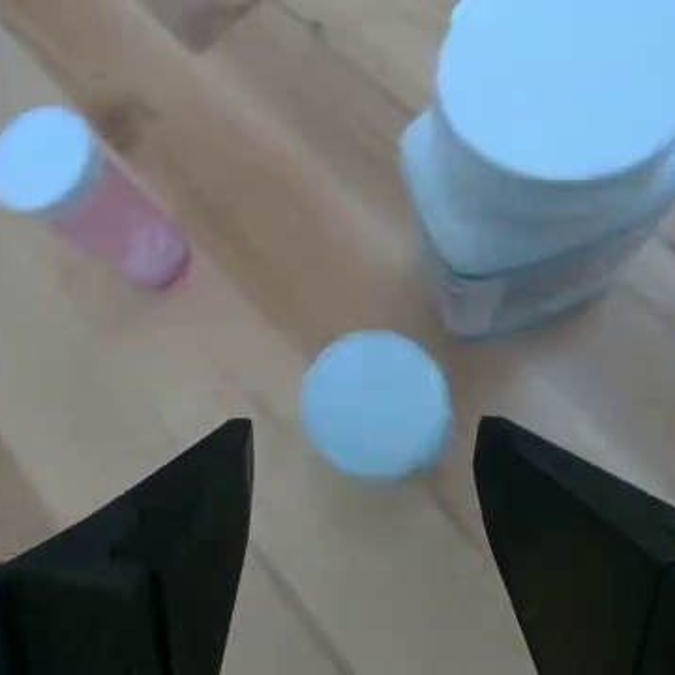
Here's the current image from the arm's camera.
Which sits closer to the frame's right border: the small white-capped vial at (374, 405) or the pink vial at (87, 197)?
the small white-capped vial
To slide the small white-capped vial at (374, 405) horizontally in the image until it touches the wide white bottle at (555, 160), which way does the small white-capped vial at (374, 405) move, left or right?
right
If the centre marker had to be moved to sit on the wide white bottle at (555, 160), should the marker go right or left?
right
